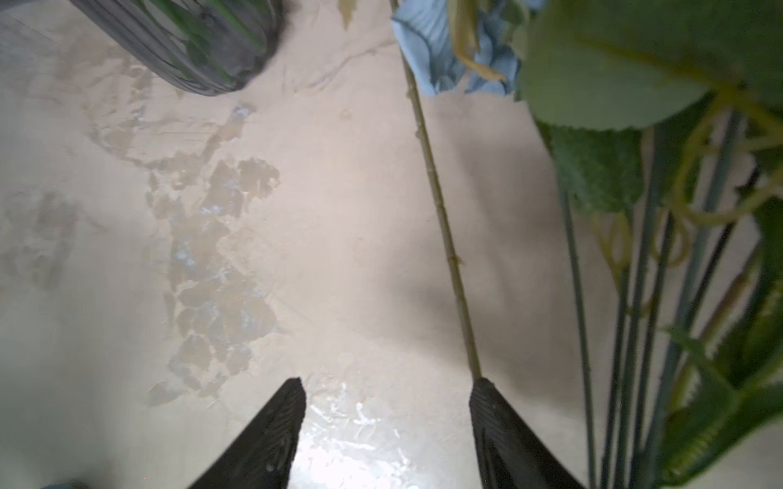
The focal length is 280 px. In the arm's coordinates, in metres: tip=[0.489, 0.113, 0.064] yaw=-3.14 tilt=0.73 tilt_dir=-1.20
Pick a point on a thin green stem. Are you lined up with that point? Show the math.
Thin green stem: pixel (583, 328)
Where the gripper would land, going straight down: (415, 371)
Error right in the picture ~ 0.074 m
Error up in the picture ~ 0.021 m
Picture right, in the arm's axes = (cos(yaw), sin(yaw)) = (cos(-3.14), sin(-3.14)) = (-1.000, -0.002)
Picture up, in the arm's axes = (-sin(yaw), cos(yaw)) = (0.002, -1.000)
Move = error right * picture right + error up * picture up = 0.074 * (-1.000, -0.002) + 0.021 * (0.002, -1.000) = (-0.074, -0.021) m
New position = tip + move = (0.489, 0.113) + (-0.074, -0.021) = (0.415, 0.092) m
Distance to move = sqrt((-0.074)**2 + (-0.021)**2) = 0.077 m
Lined up (within 0.02 m)? 0.077 >= 0.02, so no
